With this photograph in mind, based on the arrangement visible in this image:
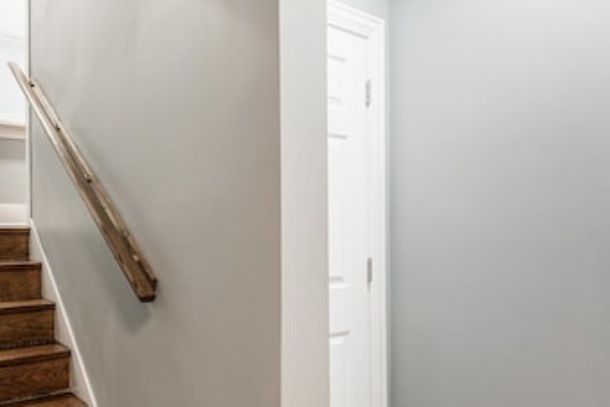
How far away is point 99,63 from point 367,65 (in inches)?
44.9

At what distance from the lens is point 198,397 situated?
1.30 m

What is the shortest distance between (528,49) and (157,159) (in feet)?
4.56

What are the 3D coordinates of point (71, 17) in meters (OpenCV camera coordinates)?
(-1.05, -0.82, 2.18)

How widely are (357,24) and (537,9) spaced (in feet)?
2.21

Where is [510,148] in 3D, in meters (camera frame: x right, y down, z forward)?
(0.74, -0.19, 1.99)

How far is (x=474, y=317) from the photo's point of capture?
2.03 meters

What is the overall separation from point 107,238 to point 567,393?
5.42 feet

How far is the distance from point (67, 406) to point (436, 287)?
162cm

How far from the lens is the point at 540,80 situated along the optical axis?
194 centimetres

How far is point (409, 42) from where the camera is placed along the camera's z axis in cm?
235

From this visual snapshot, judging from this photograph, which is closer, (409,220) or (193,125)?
(193,125)

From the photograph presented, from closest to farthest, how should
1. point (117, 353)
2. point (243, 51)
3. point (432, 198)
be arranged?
point (243, 51) < point (117, 353) < point (432, 198)

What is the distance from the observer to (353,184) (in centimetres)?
221

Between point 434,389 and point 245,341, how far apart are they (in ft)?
4.13

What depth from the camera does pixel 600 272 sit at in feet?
5.69

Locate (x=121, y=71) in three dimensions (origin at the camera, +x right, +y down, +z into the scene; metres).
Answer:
(-0.67, -0.47, 1.76)

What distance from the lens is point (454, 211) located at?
7.00 ft

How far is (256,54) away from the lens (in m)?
1.16

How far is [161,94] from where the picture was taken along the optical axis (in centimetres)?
152

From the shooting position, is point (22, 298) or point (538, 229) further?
point (22, 298)

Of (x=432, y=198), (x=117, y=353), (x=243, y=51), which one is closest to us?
(x=243, y=51)

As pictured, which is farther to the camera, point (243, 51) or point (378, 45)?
point (378, 45)
